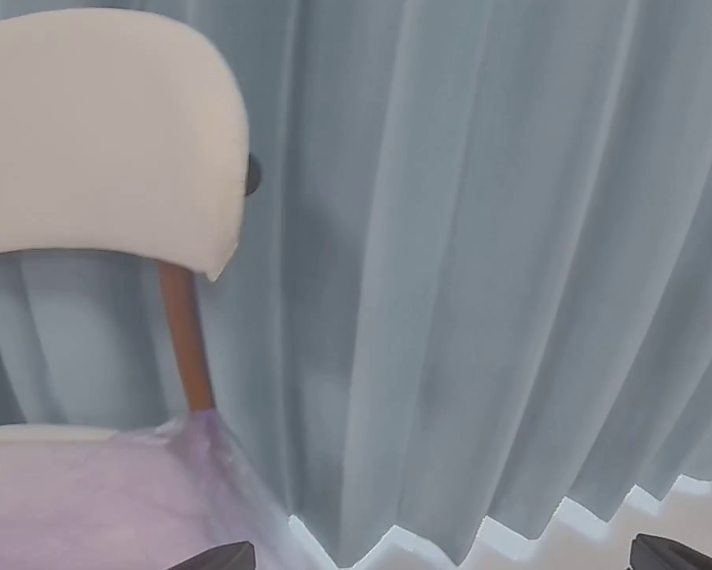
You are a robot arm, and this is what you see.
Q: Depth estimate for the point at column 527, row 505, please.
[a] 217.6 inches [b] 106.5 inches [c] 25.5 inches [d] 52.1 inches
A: c
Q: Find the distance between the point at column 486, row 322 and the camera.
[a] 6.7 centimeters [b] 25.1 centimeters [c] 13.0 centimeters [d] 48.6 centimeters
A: d
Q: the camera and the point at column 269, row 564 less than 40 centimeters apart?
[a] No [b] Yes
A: b
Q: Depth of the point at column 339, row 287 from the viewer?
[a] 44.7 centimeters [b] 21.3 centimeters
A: a
